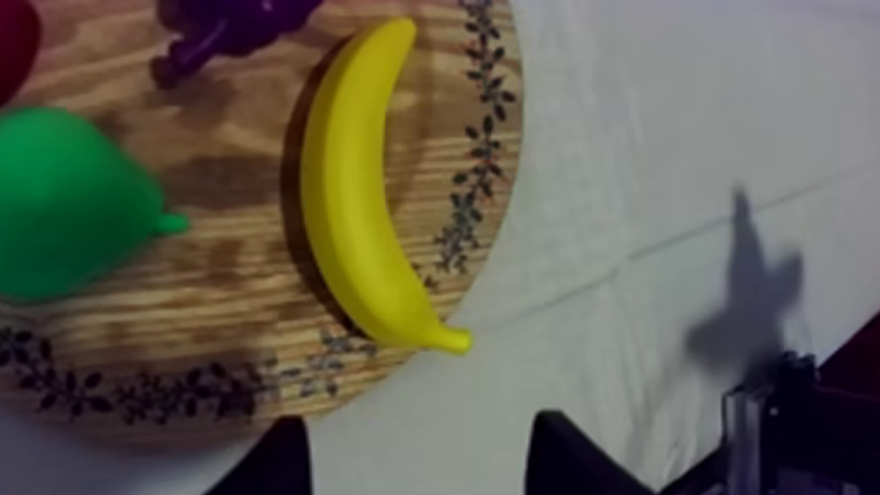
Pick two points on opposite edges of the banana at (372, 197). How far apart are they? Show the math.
Actual size ≈ 14.1 cm
Edges: (346, 45), (399, 346)
Size in the image = √((399 − 346)² + (346 − 45)²) = 306 px
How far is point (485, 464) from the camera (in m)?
0.34
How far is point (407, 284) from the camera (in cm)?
28.1
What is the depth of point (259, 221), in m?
0.28
